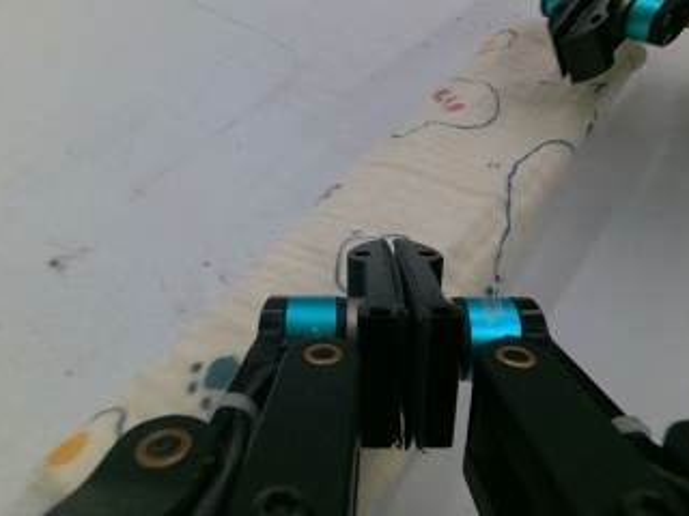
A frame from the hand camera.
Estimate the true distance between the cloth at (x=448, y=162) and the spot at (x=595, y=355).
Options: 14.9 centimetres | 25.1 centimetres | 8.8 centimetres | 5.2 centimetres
8.8 centimetres

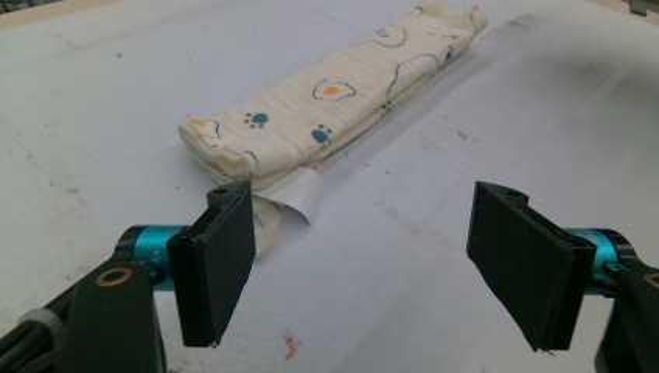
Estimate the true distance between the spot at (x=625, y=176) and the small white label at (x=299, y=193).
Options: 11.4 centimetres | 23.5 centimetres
23.5 centimetres

